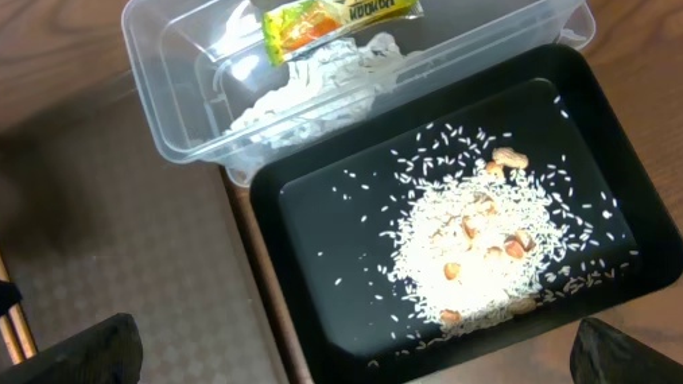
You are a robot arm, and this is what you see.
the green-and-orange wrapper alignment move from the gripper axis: left by 16 mm, up by 54 mm
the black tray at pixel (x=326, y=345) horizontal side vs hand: left
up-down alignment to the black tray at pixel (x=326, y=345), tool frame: down by 184 mm
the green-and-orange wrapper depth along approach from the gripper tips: 320 mm
